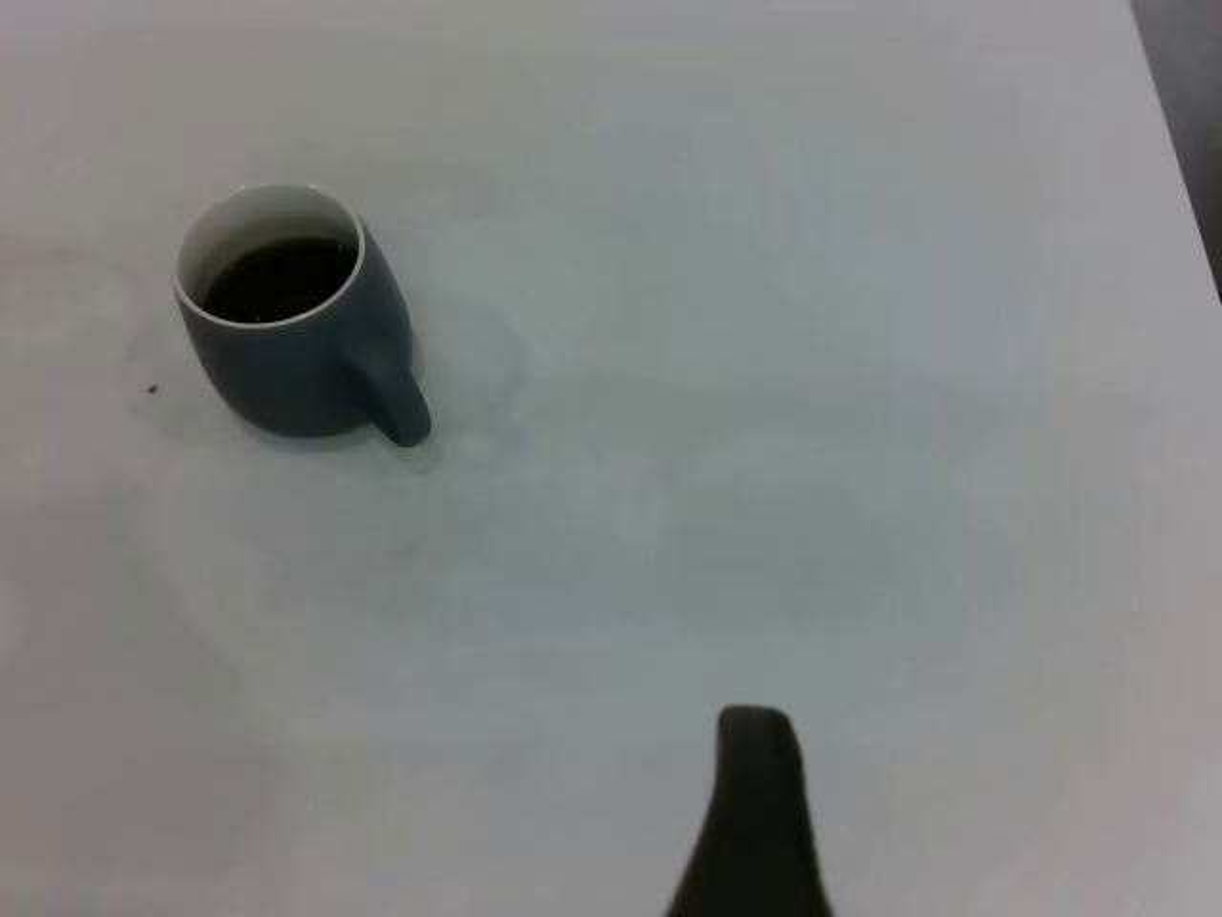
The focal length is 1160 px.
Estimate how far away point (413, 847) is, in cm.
45.4
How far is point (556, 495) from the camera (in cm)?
53.3
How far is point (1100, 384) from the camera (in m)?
0.567
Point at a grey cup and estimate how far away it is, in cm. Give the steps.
Pixel: (287, 354)
Edges: (254, 189), (335, 434)
Apparent span = √((335 - 254)² + (434 - 189)²) = 258 px
True span ≈ 11.5 cm
Depth = focal length × true span / apparent span = 1160 × 11.5 / 258 = 51.7 cm
